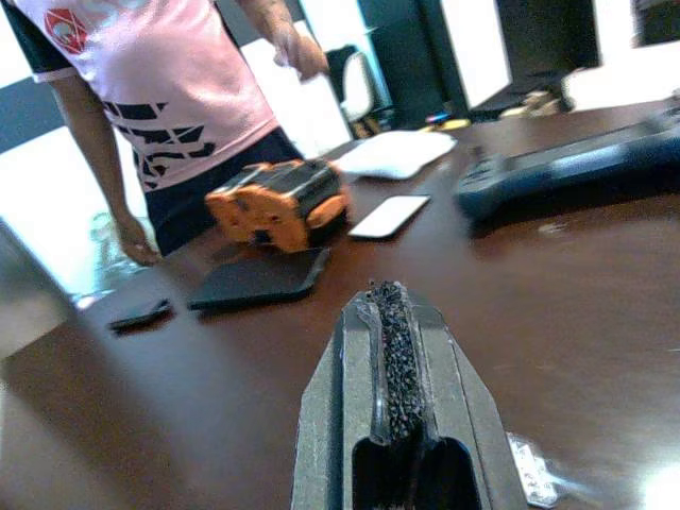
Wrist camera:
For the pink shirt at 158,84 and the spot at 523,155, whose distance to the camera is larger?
pink shirt at 158,84
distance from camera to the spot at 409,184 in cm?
56.4
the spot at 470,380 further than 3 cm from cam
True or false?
True.
